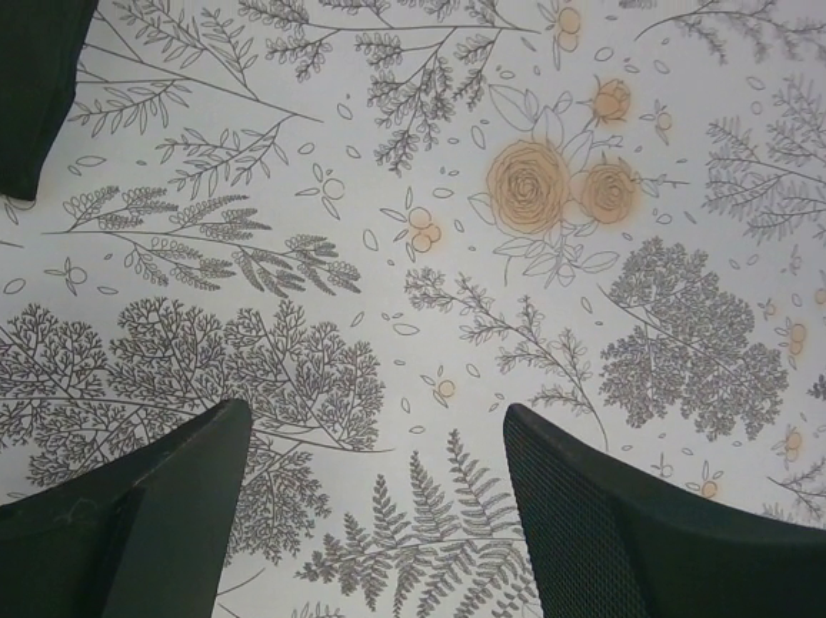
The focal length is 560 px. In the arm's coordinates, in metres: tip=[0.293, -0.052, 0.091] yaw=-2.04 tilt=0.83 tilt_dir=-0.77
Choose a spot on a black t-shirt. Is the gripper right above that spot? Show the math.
Black t-shirt: pixel (3, 86)
Spot straight below the gripper: (314, 374)
Gap right in the picture ≈ -0.098 m
Gap up in the picture ≈ 0.094 m
Picture right, in the arm's axes = (cos(yaw), sin(yaw)) = (cos(-2.04), sin(-2.04)) = (-0.452, -0.892)
Picture up, in the arm's axes = (-sin(yaw), cos(yaw)) = (0.892, -0.452)
Move = gap right · picture right + gap up · picture up = -0.098 · (-0.452, -0.892) + 0.094 · (0.892, -0.452) = (0.128, 0.045) m
Target = tip + move = (0.293, -0.052) + (0.128, 0.045) = (0.421, -0.007) m
Length of the move = √(0.128² + 0.045²) = 0.136 m
Lined up (within 0.02 m)? 0.136 ≥ 0.02, so no
